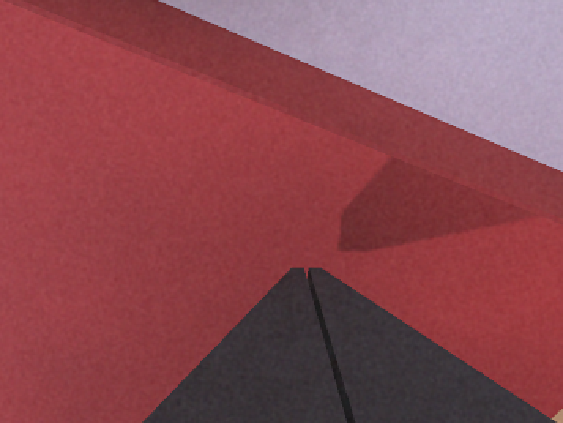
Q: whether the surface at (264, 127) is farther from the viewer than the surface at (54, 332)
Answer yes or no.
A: no
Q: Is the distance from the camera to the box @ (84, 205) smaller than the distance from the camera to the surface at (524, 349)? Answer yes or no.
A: yes
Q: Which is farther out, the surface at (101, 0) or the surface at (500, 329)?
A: surface at (500, 329)
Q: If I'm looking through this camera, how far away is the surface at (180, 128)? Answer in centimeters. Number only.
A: 9.4
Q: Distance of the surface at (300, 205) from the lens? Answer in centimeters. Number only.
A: 10.4
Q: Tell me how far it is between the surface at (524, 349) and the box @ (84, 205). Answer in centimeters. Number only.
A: 9.8
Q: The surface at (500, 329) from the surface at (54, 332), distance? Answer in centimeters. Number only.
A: 9.5
